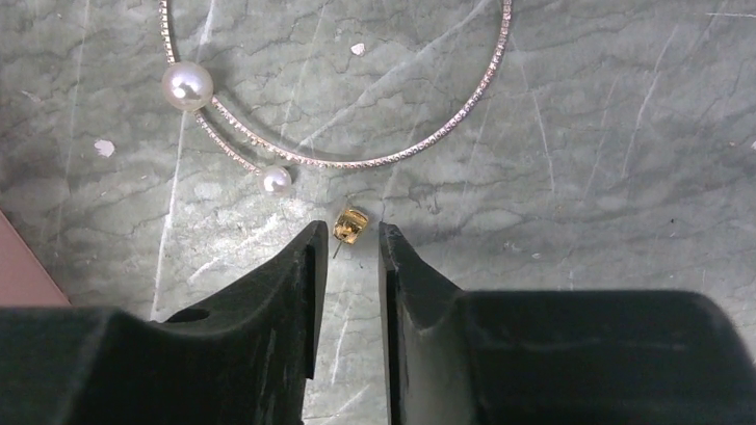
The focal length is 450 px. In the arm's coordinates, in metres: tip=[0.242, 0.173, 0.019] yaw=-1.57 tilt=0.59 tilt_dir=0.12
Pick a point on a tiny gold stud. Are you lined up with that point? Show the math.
Tiny gold stud: at (349, 223)
Where the gripper would land: (356, 222)
Gap right in the picture ≈ -0.003 m
Gap up in the picture ≈ -0.001 m
Picture right, in the arm's axes = (cos(yaw), sin(yaw)) = (cos(-1.57), sin(-1.57)) = (0.001, -1.000)
Picture up, in the arm's axes = (-sin(yaw), cos(yaw)) = (1.000, 0.001)
Move = gap right × picture right + gap up × picture up = -0.003 × (0.001, -1.000) + (-0.001) × (1.000, 0.001) = (-0.001, 0.003) m
Target = tip + move = (0.242, 0.173) + (-0.001, 0.003) = (0.241, 0.176) m
Length of the move = √((-0.001)² + 0.003²) = 0.003 m
Lined up (within 0.02 m)? 0.003 < 0.02, so yes
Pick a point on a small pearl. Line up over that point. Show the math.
Small pearl: at (278, 180)
Where the gripper would land: (356, 222)
Gap right in the picture ≈ -0.026 m
Gap up in the picture ≈ 0.016 m
Picture right, in the arm's axes = (cos(yaw), sin(yaw)) = (cos(-1.57), sin(-1.57)) = (0.001, -1.000)
Picture up, in the arm's axes = (-sin(yaw), cos(yaw)) = (1.000, 0.001)
Move = gap right × picture right + gap up × picture up = -0.026 × (0.001, -1.000) + 0.016 × (1.000, 0.001) = (0.016, 0.026) m
Target = tip + move = (0.242, 0.173) + (0.016, 0.026) = (0.258, 0.199) m
Length of the move = √(0.016² + 0.026²) = 0.031 m
Lined up already (within 0.02 m)? 0.031 ≥ 0.02, so no
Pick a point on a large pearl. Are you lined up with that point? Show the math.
Large pearl: at (188, 86)
Where the gripper would land: (356, 222)
Gap right in the picture ≈ -0.051 m
Gap up in the picture ≈ 0.048 m
Picture right, in the arm's axes = (cos(yaw), sin(yaw)) = (cos(-1.57), sin(-1.57)) = (0.001, -1.000)
Picture up, in the arm's axes = (-sin(yaw), cos(yaw)) = (1.000, 0.001)
Move = gap right × picture right + gap up × picture up = -0.051 × (0.001, -1.000) + 0.048 × (1.000, 0.001) = (0.048, 0.051) m
Target = tip + move = (0.242, 0.173) + (0.048, 0.051) = (0.290, 0.224) m
Length of the move = √(0.048² + 0.051²) = 0.070 m
Lined up (within 0.02 m)? 0.070 ≥ 0.02, so no
